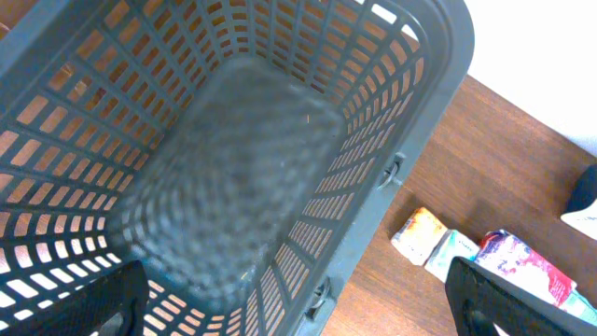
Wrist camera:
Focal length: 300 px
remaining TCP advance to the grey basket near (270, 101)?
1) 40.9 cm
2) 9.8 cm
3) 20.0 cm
1)
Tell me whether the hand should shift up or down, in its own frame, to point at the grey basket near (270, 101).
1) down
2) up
1)
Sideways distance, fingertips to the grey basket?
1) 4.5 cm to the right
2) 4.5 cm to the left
2)
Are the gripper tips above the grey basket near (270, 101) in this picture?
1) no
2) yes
1)
